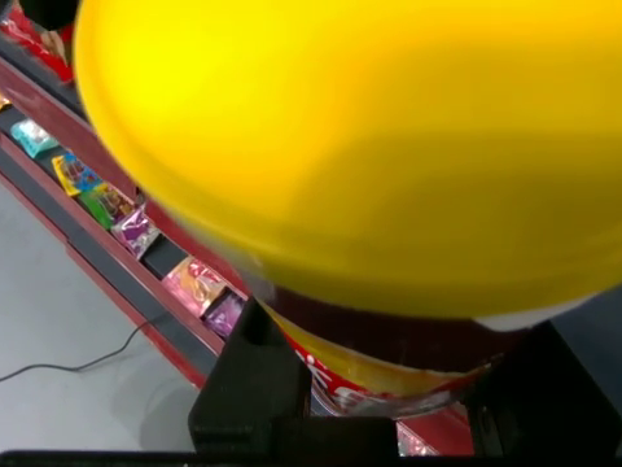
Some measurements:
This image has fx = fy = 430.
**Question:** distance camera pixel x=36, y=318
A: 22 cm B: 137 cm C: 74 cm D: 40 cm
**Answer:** B

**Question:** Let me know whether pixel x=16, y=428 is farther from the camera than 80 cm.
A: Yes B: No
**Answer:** A

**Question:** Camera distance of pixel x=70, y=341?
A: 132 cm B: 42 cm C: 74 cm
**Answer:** A

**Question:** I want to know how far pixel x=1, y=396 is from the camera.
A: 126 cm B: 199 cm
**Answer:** A

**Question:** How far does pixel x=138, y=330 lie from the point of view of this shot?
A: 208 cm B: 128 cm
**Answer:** B

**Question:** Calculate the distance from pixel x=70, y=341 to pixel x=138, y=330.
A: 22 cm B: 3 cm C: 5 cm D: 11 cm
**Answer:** A

